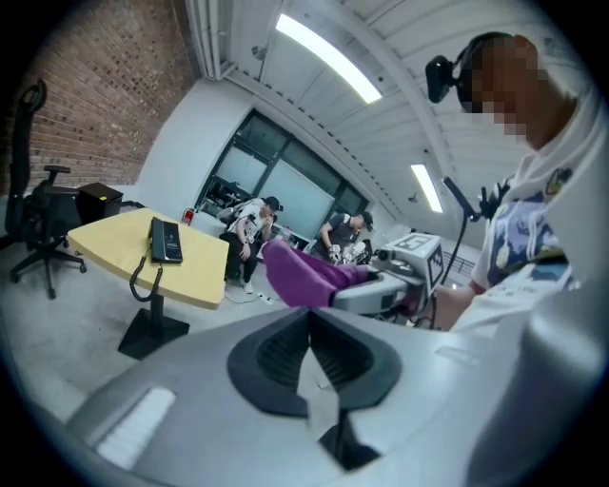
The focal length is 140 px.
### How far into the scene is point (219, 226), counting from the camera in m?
2.24 m

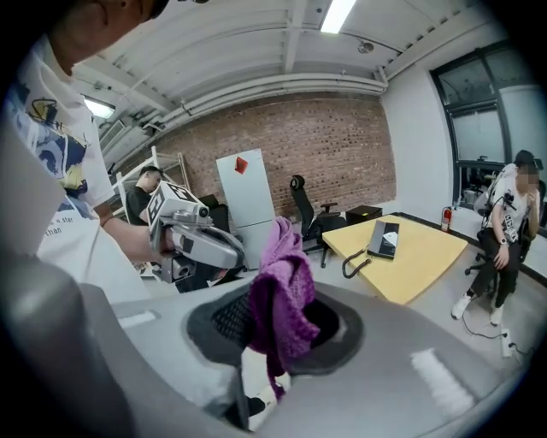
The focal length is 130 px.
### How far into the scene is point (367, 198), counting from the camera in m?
2.09 m

